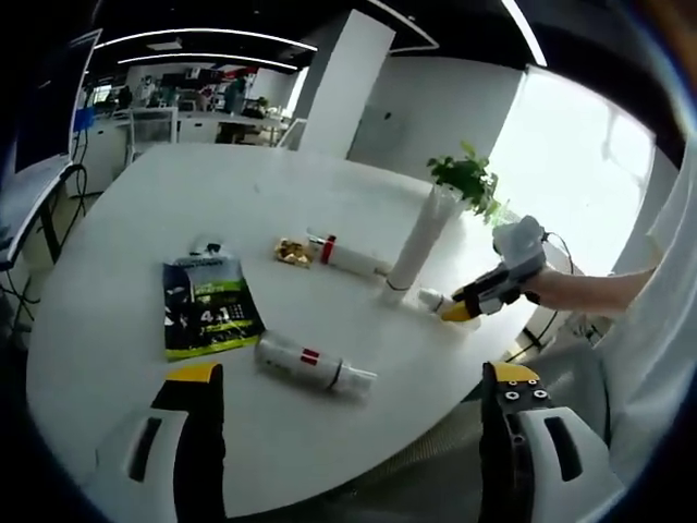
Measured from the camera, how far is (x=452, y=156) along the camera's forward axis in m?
2.42

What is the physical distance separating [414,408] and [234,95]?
4.39m

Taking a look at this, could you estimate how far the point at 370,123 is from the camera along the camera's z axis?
3269 millimetres

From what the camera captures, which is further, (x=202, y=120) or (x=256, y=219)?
(x=202, y=120)

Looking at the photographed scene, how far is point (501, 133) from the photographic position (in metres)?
1.90

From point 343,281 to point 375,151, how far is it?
11.347 ft

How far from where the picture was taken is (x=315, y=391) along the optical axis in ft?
0.66

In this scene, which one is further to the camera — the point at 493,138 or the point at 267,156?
the point at 493,138

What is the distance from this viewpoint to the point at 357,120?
2724 millimetres

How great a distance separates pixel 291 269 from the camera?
0.34 metres

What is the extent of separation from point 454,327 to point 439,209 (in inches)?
8.05

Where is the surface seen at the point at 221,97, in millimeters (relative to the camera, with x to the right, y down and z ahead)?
(-2486, -3095, 2994)

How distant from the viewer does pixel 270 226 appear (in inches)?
16.47

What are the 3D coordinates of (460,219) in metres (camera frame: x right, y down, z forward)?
(0.521, -0.207, 1.033)

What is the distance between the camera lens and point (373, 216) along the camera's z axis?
0.63 m

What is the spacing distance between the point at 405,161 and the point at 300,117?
1560 millimetres

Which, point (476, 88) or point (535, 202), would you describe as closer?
point (535, 202)

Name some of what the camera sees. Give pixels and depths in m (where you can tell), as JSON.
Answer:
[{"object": "white round table", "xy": [132, 327]}, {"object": "potted plant", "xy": [468, 180], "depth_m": 0.910}, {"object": "red band", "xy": [312, 362]}, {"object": "tall white tube", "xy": [419, 242], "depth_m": 0.288}, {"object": "small white bottle", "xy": [433, 298], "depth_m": 0.348}, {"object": "red cap", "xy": [328, 250], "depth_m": 0.367}]
